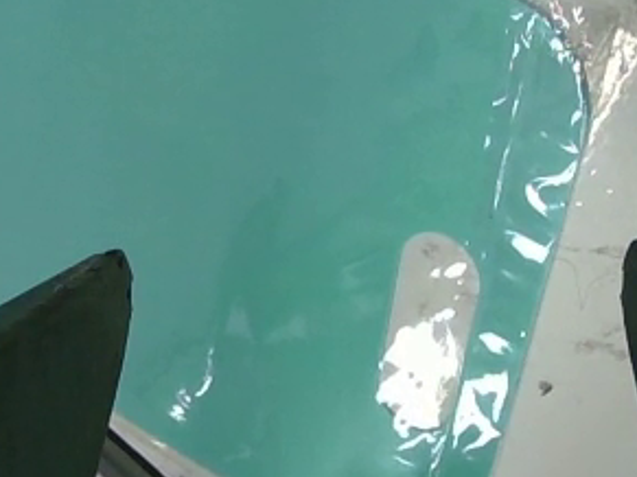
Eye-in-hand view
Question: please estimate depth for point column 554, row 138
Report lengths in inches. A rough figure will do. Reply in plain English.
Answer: From the lens, point column 554, row 138 is about 10 inches away.

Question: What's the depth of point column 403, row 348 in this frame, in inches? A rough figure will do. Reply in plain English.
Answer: The estimated depth of point column 403, row 348 from the camera is 12 inches.

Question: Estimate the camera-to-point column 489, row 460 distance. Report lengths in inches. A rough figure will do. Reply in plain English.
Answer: Along the camera's viewing axis, point column 489, row 460 is 12 inches out.

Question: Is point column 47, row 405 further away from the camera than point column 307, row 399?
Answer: no

